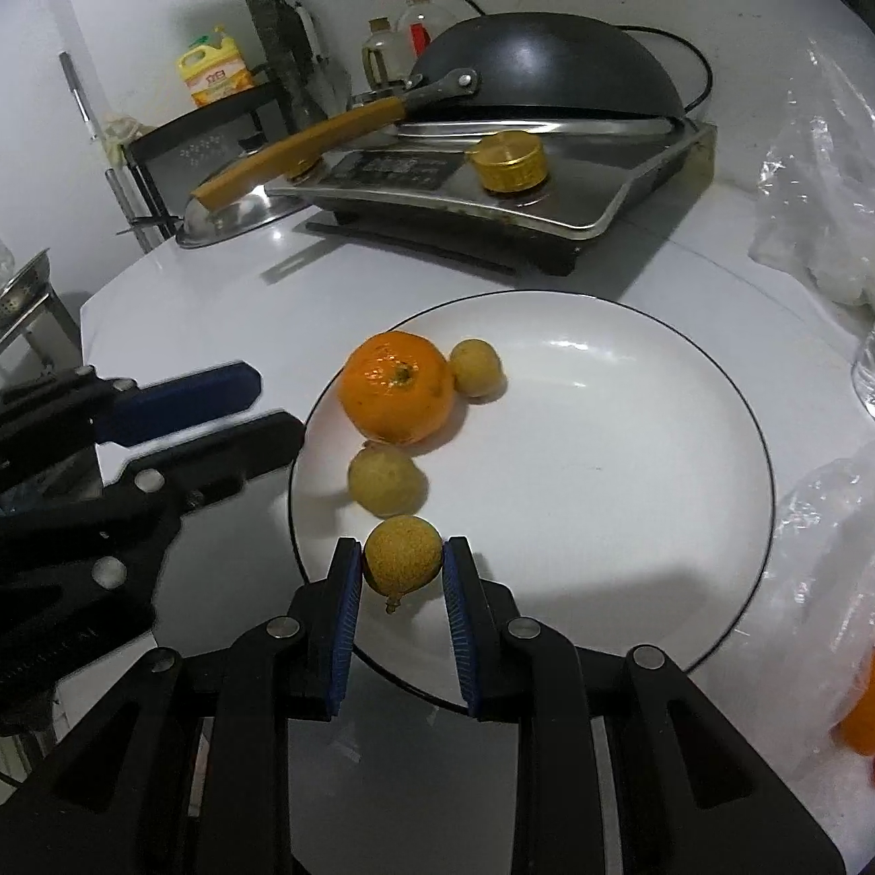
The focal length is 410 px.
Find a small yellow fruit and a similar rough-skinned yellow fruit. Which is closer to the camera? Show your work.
Small yellow fruit: pixel (404, 548), depth ≈ 11.4 cm
Similar rough-skinned yellow fruit: pixel (386, 481), depth ≈ 14.2 cm
Compare the depths: 11.4 < 14.2
Answer: small yellow fruit
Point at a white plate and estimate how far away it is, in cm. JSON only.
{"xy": [610, 487], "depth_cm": 14.3}
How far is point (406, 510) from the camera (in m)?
0.15
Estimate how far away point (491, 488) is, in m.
0.15
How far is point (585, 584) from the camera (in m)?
0.12
